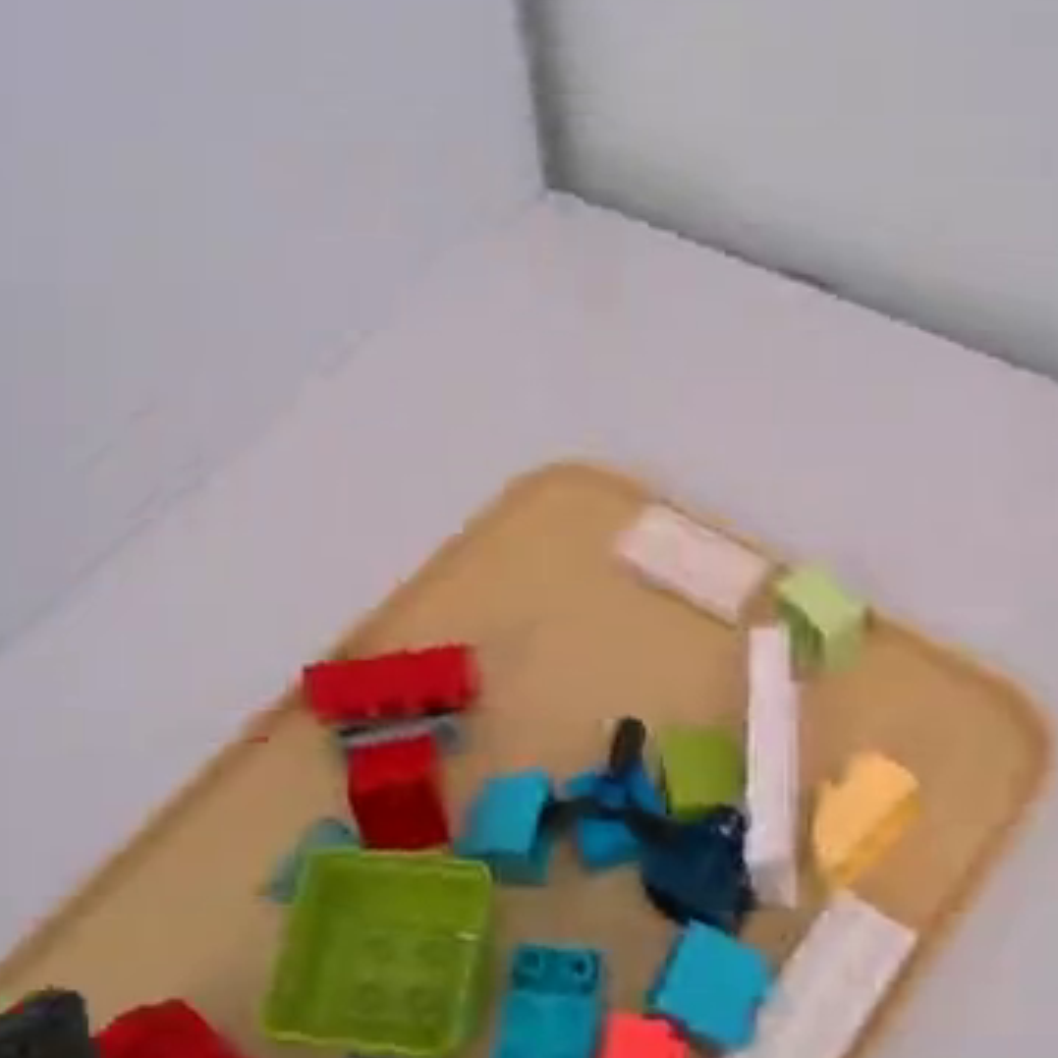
The width across the small yellow block at [862, 811] works out to 4.7 centimetres.
